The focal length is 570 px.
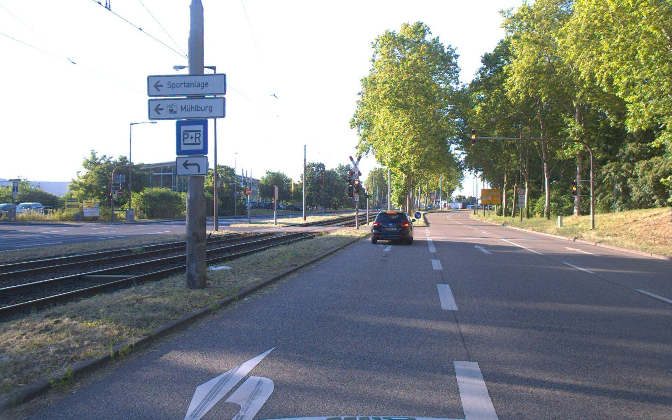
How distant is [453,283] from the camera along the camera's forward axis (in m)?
11.8

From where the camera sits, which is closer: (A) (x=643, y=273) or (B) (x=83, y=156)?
(A) (x=643, y=273)

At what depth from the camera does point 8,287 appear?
1180cm

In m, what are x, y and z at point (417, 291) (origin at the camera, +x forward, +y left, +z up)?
(10.91, -1.46, -1.55)

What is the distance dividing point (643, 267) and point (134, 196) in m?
59.8

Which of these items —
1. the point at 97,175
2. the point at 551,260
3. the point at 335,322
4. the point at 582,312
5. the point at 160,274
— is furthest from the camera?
the point at 97,175

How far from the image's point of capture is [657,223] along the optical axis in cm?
2865

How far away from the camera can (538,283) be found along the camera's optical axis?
1203 cm

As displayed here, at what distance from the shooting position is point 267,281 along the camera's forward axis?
11.2 meters

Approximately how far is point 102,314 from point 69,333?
903mm

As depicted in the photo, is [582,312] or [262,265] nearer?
[582,312]

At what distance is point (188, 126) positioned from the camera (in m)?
11.9

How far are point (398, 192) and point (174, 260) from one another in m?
45.0

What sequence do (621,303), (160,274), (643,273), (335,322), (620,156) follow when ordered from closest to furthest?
(335,322) → (621,303) → (160,274) → (643,273) → (620,156)

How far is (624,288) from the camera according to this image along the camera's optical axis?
1124 centimetres

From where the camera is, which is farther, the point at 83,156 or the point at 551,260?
the point at 83,156

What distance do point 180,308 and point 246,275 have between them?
3.82 m

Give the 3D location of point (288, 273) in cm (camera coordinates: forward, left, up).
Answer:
(1275, 119, -143)

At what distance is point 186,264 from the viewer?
1677 cm

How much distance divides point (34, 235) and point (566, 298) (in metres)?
35.6

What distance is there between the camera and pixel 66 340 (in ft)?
19.0

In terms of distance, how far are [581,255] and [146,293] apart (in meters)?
15.3

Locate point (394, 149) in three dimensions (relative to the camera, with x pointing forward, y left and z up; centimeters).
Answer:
(5631, -533, 539)
